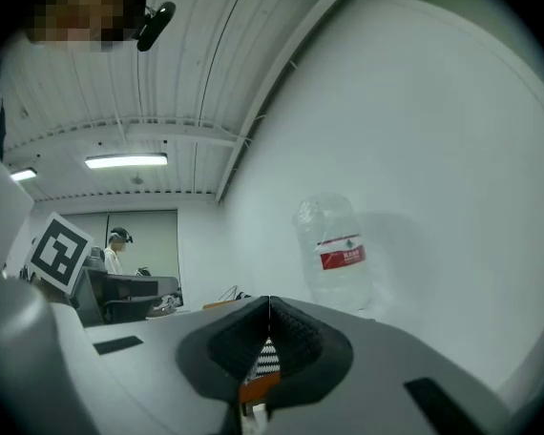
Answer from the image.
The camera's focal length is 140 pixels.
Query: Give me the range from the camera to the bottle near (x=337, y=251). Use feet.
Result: 1.5 ft.
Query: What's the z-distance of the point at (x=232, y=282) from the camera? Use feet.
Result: 8.7 ft.
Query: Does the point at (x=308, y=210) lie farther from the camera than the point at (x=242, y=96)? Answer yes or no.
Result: No.
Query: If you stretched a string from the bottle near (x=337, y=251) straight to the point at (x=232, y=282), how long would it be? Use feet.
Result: 8.8 ft.
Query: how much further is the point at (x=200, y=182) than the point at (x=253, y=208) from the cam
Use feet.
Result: 3.8 ft.
